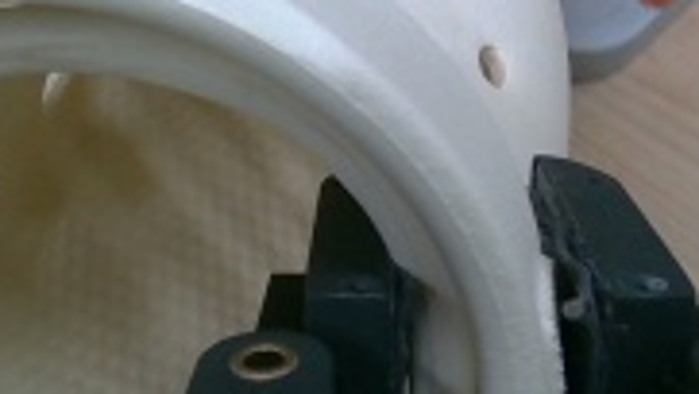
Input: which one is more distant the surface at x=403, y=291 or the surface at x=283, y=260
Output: surface at x=283, y=260
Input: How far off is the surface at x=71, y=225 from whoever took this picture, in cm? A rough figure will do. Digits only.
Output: 20
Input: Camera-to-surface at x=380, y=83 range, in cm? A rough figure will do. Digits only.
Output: 7
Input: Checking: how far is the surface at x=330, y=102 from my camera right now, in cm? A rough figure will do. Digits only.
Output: 7
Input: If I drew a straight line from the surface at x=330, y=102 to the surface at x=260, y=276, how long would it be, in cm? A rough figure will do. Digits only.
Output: 13
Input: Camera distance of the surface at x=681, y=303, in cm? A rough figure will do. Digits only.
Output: 7
